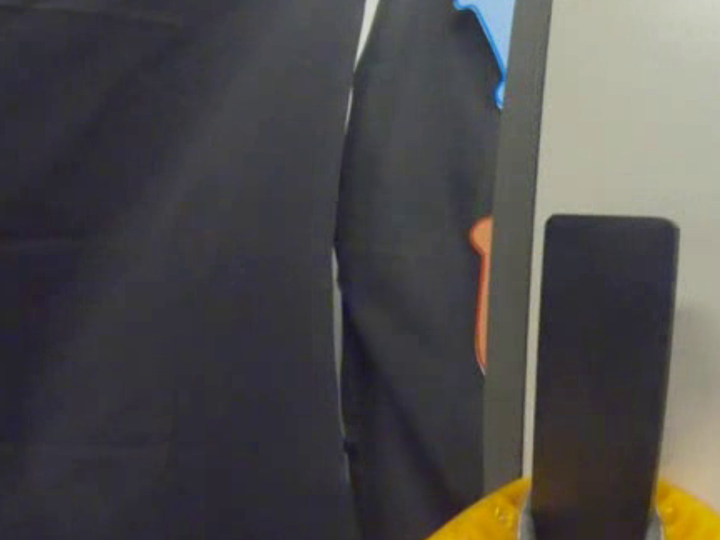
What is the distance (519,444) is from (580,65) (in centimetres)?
13.9

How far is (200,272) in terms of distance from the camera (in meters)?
0.758

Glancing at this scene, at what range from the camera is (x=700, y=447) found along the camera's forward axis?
0.371 feet

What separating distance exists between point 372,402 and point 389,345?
0.404ft

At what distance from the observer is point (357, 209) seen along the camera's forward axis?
0.944m

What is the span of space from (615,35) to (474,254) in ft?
2.244

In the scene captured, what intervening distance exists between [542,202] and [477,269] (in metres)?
0.669

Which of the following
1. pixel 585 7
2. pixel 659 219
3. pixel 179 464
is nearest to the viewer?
pixel 659 219

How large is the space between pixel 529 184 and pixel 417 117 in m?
0.764

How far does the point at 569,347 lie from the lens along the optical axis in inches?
4.49

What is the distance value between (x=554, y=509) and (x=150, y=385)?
27.75 inches

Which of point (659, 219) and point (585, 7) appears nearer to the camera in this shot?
point (659, 219)

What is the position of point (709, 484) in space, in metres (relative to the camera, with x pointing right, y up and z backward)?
(0.089, -0.069, -0.111)

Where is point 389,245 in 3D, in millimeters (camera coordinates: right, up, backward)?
(49, 46, -904)

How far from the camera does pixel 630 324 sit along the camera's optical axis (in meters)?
0.103

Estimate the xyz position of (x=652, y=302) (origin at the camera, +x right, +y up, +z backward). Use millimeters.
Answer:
(61, -8, -99)

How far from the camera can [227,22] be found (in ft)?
2.714

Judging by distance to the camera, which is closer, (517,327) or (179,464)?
(517,327)

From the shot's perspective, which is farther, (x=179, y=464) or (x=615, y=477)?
(x=179, y=464)

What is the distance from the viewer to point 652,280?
0.326 feet

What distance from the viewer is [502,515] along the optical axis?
0.115 metres

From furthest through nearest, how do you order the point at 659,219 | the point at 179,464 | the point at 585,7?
the point at 179,464 > the point at 585,7 > the point at 659,219

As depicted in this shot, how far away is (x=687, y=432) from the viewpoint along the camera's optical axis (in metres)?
0.116
